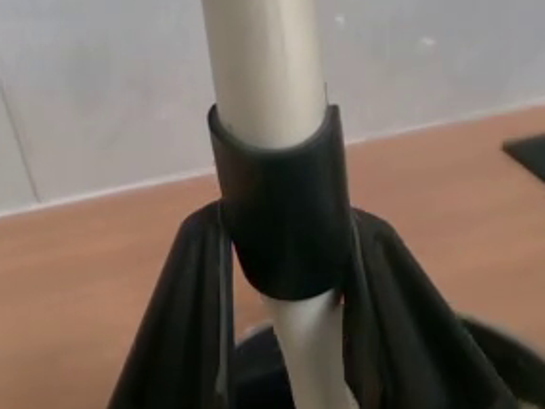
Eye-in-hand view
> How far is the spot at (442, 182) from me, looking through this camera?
582 millimetres
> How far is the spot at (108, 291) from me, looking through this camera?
543 millimetres
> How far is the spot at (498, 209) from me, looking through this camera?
539 millimetres
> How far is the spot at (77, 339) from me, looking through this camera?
494 millimetres
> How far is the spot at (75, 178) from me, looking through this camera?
660 millimetres
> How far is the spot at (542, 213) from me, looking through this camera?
535 millimetres
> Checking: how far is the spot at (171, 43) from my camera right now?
618 millimetres
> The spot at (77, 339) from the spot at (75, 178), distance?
222 millimetres
